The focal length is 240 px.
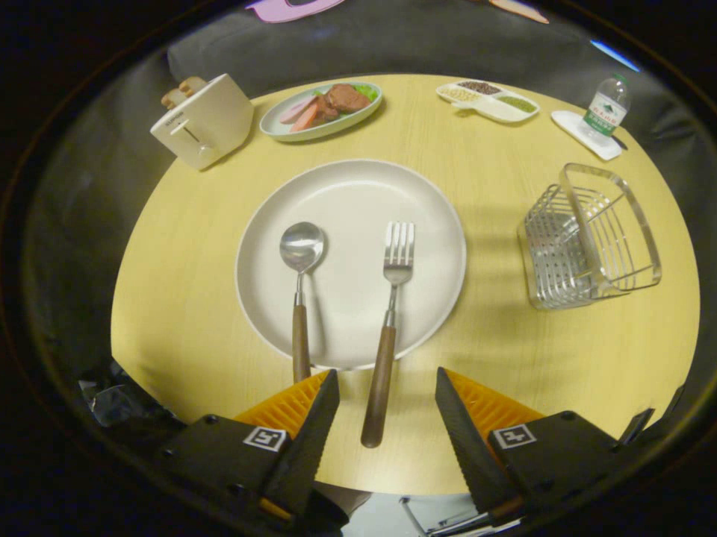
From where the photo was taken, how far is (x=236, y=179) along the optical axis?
0.33 metres

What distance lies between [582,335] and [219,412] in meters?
0.40

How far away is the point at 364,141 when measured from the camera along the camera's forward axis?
297mm

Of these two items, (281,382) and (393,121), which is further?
(393,121)

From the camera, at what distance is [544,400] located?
139mm

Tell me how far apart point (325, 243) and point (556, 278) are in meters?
0.21

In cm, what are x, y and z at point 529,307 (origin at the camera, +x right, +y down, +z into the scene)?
(14.9, 3.9, 17.6)

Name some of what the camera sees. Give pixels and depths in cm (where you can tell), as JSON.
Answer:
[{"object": "spoon", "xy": [300, 291], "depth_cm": 20.5}, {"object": "fork", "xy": [390, 328], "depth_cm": 17.4}, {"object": "yellow round table", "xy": [193, 298], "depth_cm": 26.2}, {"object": "white toaster", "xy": [205, 123]}, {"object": "wire cutlery holder", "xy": [589, 239]}, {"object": "white round plate", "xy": [358, 201], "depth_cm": 24.6}]

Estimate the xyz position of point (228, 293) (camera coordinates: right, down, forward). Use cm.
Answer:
(-14.9, 3.0, 25.0)

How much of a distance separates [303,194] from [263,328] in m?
0.17

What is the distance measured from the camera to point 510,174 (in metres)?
0.23

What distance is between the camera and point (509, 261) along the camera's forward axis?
19.6 centimetres

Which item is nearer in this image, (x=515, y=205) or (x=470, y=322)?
(x=470, y=322)

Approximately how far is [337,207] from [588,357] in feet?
1.02

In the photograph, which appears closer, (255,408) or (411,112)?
(255,408)

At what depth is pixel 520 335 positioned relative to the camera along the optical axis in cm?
16.9

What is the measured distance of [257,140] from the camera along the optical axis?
1.204 ft

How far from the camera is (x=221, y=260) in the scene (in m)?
0.27
